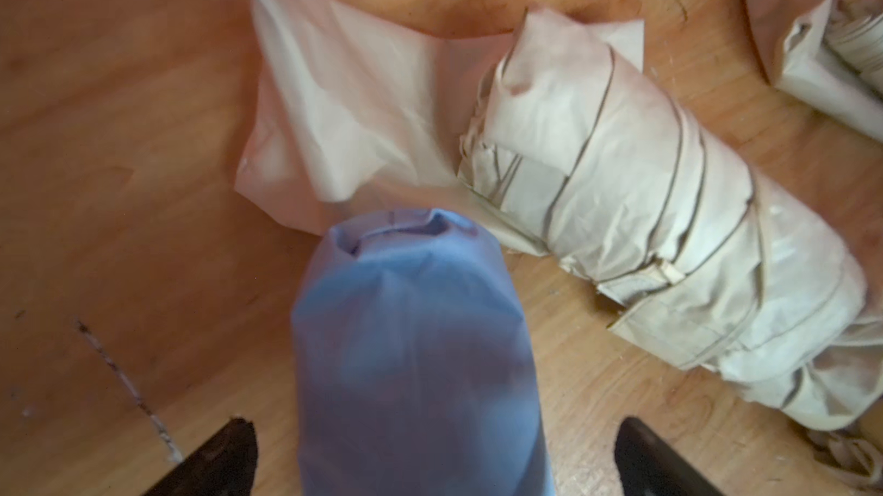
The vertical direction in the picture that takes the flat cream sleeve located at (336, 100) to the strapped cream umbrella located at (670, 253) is down.
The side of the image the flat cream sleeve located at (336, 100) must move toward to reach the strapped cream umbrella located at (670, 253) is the right.
